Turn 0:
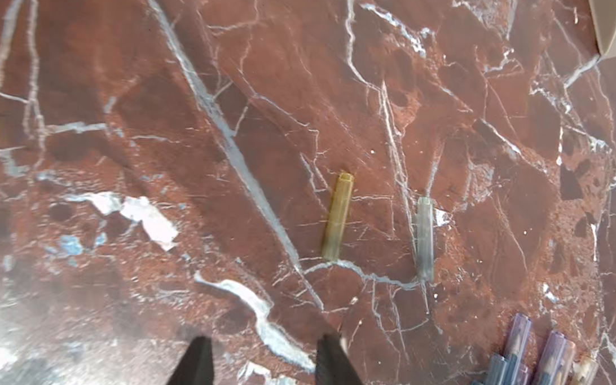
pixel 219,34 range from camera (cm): 19.2
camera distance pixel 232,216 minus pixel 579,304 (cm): -12.6
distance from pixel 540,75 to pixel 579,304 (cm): 16.6
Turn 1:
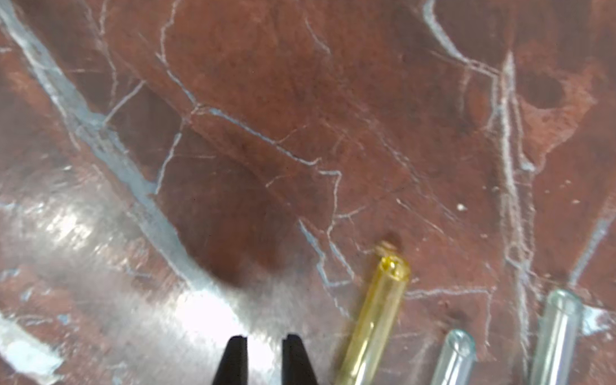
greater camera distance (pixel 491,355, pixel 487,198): pixel 491,355
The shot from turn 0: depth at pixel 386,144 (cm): 24.4
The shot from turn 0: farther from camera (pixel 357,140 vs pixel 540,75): pixel 540,75
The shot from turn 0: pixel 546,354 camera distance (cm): 30.7
